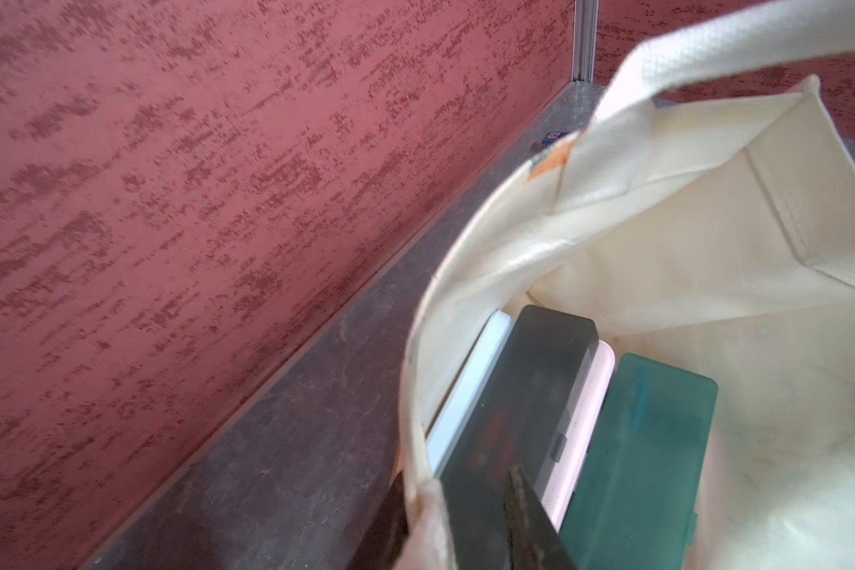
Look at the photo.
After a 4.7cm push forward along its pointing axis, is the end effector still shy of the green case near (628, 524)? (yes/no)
Yes.
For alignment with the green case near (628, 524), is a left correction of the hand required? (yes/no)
No.
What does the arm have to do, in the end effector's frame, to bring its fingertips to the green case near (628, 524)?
11.6cm right, 15.2cm down, 8.1cm forward.
